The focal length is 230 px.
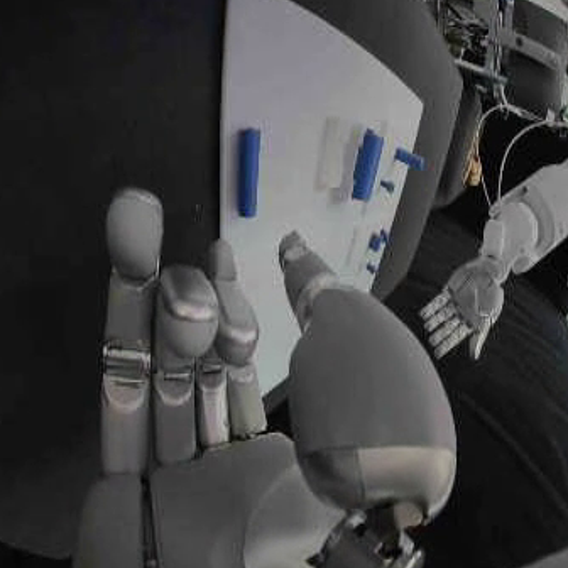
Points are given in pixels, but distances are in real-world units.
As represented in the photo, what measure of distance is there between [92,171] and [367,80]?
26.4cm

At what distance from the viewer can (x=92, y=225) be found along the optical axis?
104 millimetres

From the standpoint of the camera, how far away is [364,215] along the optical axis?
32.6 centimetres

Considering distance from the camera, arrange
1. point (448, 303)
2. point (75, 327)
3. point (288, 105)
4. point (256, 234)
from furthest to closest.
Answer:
point (448, 303), point (256, 234), point (288, 105), point (75, 327)

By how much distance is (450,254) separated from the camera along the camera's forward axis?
188.8cm

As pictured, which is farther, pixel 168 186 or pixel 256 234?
pixel 256 234

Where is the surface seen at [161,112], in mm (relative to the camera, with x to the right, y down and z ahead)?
(-69, -82, 107)

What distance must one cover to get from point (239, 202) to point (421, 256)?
1978 mm

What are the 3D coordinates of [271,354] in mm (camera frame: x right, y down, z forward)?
(-17, 77, 307)

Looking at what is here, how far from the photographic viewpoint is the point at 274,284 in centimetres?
24.7

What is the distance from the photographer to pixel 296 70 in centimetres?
15.2

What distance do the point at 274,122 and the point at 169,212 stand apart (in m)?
0.096

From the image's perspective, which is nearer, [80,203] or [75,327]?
[80,203]

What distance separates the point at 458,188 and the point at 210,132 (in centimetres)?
182.3

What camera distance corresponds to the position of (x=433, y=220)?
2.289 metres

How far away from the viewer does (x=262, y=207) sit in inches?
7.53

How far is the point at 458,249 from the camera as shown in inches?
78.53

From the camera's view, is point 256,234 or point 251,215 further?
point 256,234

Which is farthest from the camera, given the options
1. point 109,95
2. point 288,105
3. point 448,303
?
point 448,303

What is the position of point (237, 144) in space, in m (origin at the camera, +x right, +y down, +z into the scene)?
(-0.032, -0.080, 0.149)

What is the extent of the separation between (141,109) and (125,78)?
0.056ft

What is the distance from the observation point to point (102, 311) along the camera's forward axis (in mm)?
127

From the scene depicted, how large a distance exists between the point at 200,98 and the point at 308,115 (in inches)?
3.86
